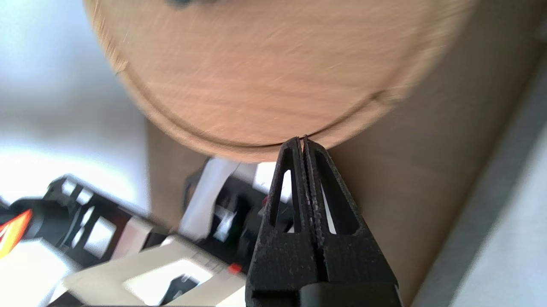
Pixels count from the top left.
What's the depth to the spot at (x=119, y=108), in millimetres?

It's 1033 millimetres away.

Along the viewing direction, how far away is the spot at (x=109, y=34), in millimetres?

Somewhere near 338 millimetres.

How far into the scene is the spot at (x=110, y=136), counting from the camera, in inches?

41.7 inches or so.

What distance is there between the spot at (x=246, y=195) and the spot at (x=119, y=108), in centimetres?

Estimated: 64.4 centimetres.

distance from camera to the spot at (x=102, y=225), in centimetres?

It's roughly 54.5 centimetres from the lens.

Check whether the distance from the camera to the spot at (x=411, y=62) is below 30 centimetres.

yep

